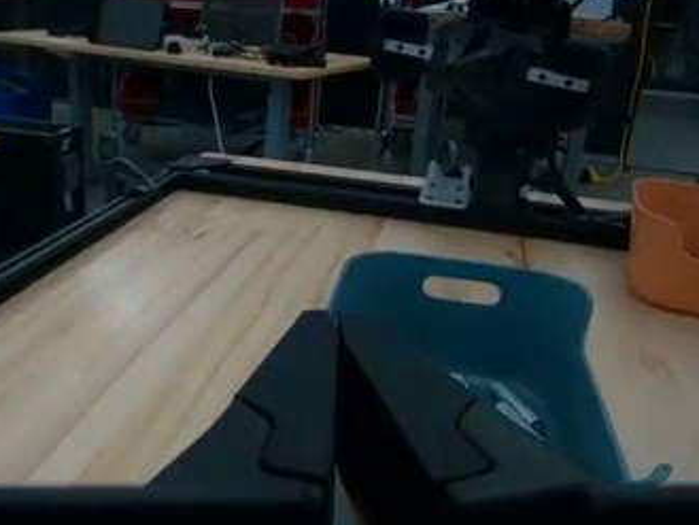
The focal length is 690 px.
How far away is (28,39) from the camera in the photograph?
308.5cm

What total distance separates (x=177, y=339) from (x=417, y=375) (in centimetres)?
42.1

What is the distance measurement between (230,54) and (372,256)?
2718 mm

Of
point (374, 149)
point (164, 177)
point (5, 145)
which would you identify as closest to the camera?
point (164, 177)

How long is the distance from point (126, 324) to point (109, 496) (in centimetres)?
48.3

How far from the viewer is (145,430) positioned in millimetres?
382

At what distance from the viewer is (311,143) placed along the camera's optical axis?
11.573ft

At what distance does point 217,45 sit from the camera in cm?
304.6

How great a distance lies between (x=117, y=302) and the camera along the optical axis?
0.519 m

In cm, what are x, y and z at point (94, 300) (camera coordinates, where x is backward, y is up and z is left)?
(-51.8, -3.0, 19.9)

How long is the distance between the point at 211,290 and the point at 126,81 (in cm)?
334.9

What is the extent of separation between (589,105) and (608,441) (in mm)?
304

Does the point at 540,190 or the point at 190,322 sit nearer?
the point at 190,322

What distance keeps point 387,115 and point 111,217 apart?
10.184 ft

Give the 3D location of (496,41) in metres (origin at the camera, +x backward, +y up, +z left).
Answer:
(-0.551, 0.175, -0.114)

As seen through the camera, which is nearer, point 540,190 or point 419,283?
point 419,283

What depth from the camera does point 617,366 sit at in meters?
0.505

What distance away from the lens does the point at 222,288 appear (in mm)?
561

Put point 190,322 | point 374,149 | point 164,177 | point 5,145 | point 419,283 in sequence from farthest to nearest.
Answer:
point 374,149 → point 5,145 → point 164,177 → point 190,322 → point 419,283

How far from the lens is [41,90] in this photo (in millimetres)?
3320

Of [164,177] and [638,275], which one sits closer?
[638,275]

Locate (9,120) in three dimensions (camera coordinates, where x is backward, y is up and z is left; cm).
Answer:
(-245.8, 54.1, 129.5)

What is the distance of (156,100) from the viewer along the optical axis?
3527 mm
